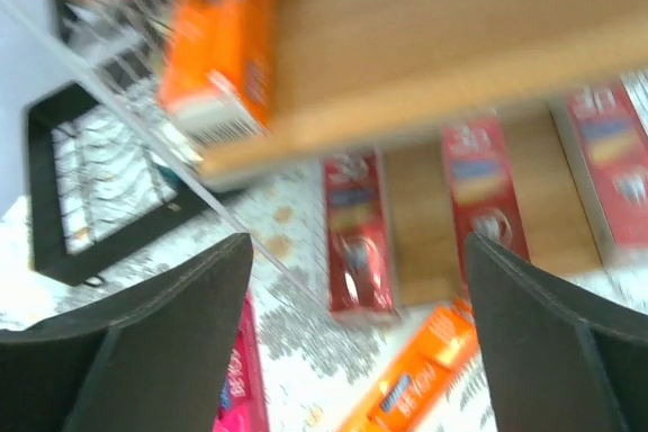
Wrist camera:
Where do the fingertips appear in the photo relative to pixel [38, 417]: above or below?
above
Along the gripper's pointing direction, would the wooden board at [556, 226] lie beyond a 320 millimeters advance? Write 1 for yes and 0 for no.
0
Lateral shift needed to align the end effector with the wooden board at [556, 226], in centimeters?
right 17
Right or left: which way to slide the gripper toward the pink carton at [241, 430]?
left
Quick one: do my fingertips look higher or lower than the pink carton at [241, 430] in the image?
higher
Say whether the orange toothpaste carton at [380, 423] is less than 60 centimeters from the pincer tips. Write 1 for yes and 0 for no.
1
